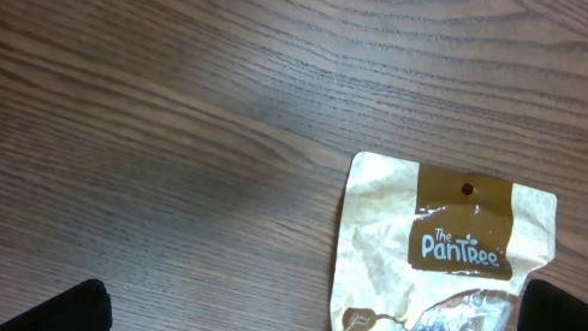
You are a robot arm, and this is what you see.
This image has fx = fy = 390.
whether the surface at [93, 330] is farther from the viewer than the surface at [27, 29]
(Y/N)

N.

Depth comparison between the surface at [552, 288] and the surface at [112, 84]: which is farther?

surface at [112, 84]

What distance is the surface at [496, 149] from the camera at (mm)? Roughly is fine.

254

Need depth of the surface at [238, 106] from the camera. (in mm) Roughly is fine.

224

Estimate the camera's range to the surface at [385, 25]. (in mm) Roughly is fine.

225

